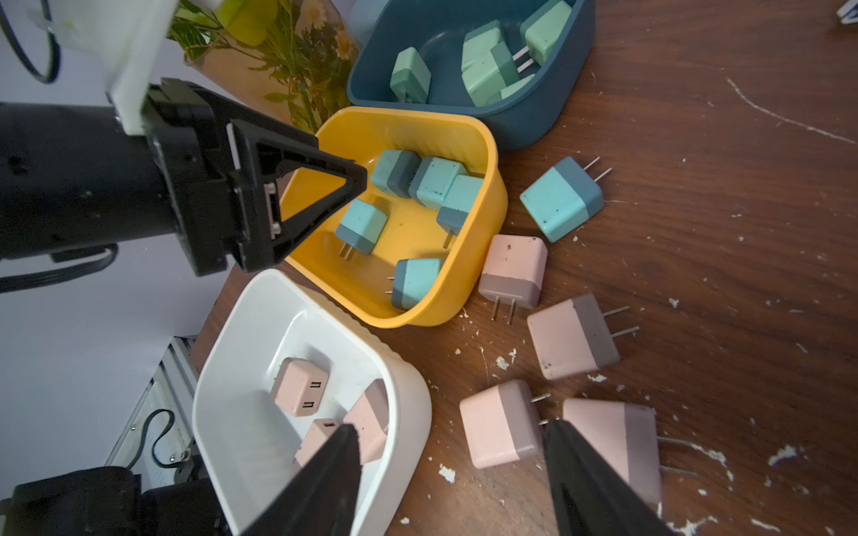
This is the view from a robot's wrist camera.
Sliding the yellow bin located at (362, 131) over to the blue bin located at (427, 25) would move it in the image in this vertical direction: up.
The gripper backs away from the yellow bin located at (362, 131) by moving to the right.
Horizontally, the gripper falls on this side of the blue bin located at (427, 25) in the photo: right
